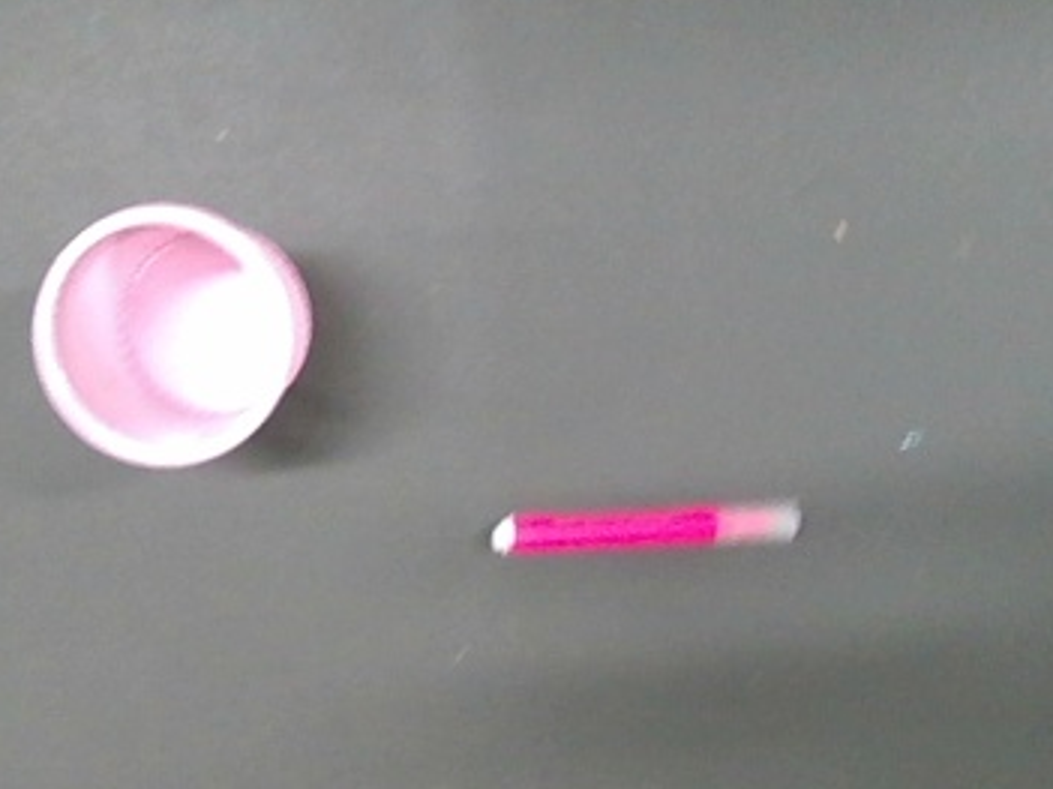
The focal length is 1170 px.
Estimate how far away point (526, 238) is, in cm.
49.0
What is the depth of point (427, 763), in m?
0.552
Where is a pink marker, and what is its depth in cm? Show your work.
Position in the image: (535, 532)
Opposite edges: (493, 535), (798, 523)
Size in pixels = √((798 - 493)² + (535 - 523)²) = 305 px
Physical size ≈ 13.6 cm
Distance = focal length · physical size / size in pixels = 1170 · 13.6 / 305 = 52.2 cm
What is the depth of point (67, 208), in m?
0.492
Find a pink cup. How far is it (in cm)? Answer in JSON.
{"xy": [175, 313], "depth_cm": 50.0}
